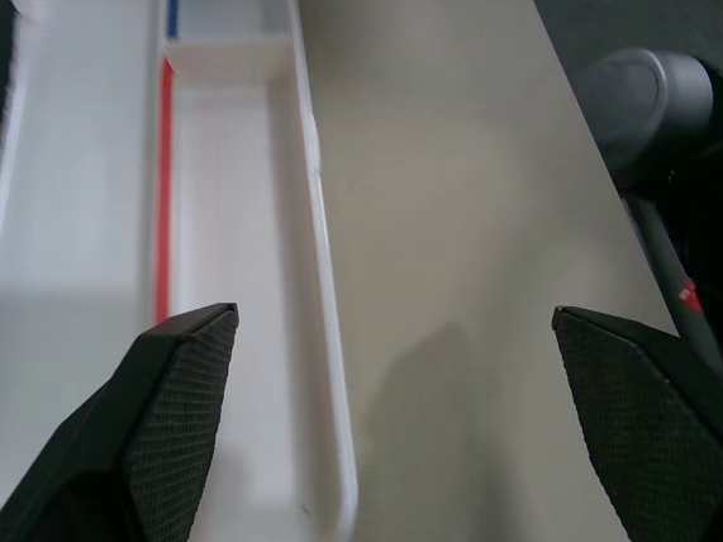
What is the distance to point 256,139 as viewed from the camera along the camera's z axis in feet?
0.559

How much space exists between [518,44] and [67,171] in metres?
0.173

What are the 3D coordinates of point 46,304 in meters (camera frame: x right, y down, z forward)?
(-0.089, 0.010, 0.140)

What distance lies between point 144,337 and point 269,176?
0.099m

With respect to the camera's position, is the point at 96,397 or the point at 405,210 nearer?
the point at 96,397

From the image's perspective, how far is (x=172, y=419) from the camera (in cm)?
6.8

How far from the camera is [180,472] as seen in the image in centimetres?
7.0

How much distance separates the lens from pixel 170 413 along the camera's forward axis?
67mm

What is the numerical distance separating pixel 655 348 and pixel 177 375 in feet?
0.226

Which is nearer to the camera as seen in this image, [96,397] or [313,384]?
[96,397]

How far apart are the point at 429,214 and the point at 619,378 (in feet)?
0.310

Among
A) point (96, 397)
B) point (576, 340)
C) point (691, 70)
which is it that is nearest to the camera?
point (96, 397)

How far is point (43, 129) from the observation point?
0.164 meters

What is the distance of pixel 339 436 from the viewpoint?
0.129 metres

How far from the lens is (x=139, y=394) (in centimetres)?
6.3

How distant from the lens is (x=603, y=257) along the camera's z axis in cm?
15.9

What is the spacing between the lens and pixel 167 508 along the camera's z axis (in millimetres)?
66

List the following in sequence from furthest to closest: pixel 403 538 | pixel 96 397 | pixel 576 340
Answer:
pixel 403 538, pixel 576 340, pixel 96 397

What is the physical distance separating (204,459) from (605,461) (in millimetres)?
67

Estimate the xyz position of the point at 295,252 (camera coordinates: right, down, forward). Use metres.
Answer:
(-0.020, -0.006, 0.154)

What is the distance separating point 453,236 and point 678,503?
10.5 cm

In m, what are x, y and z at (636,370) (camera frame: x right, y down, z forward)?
(0.041, 0.015, 0.072)

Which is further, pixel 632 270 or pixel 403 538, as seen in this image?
pixel 632 270
